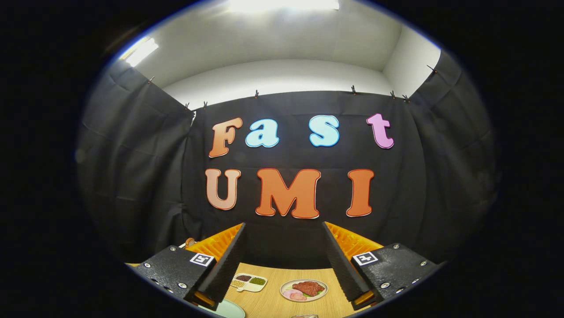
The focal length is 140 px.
(1) How do the surface at (364,66) and the surface at (320,116) compare, which is closer to the camera? Use a full sentence.
Solution: Comparing the surface at (364,66) with the surface at (320,116), the nearer to the camera is the surface at (320,116).
(2) Could you work out the distance between the surface at (191,187) and the surface at (320,116)? Use a full sentence.
Solution: Taking depth into account, the surface at (191,187) and the surface at (320,116) are 106.9cm apart.
(3) Using depth, how far is the surface at (322,72) from the surface at (364,66)? Use a full sentence.
Solution: Between the surface at (322,72) and the surface at (364,66), the distance is 75.1cm.
